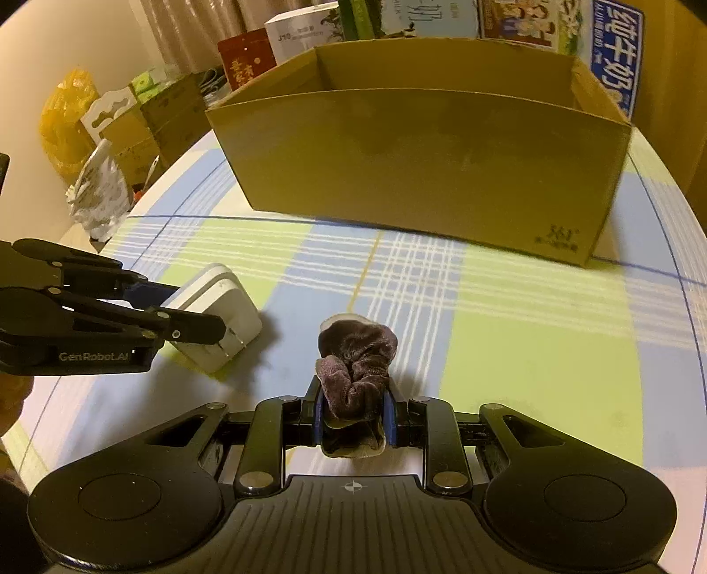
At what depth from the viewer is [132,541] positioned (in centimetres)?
3.3

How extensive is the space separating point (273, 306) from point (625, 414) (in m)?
0.27

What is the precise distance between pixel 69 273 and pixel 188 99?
1295 millimetres

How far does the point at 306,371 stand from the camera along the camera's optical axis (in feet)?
0.71

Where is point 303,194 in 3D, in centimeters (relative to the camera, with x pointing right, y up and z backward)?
(-4.5, 10.1, -29.1)

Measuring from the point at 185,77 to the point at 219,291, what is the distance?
1352 mm

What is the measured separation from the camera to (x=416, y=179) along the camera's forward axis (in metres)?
0.23

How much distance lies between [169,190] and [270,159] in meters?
0.27

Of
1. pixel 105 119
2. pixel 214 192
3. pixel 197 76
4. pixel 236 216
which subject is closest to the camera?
pixel 236 216

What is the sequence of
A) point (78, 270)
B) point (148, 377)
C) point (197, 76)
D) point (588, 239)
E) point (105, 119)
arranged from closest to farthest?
point (78, 270) → point (588, 239) → point (148, 377) → point (105, 119) → point (197, 76)

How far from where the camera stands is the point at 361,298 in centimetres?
24.7

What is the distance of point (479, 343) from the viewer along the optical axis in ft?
0.68

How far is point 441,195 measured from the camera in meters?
0.23

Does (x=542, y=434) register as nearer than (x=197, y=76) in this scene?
Yes

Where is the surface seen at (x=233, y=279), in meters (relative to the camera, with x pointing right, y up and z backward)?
(-0.075, 0.016, -0.200)

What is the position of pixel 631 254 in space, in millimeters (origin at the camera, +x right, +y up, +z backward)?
(252, 46, -218)

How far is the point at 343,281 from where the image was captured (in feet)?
0.86

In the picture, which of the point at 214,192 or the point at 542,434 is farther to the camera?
the point at 214,192

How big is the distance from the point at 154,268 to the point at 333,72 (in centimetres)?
33.6

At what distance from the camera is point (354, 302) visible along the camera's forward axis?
24.6 cm

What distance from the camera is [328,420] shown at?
0.12m

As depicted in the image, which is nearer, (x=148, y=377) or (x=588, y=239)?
(x=588, y=239)
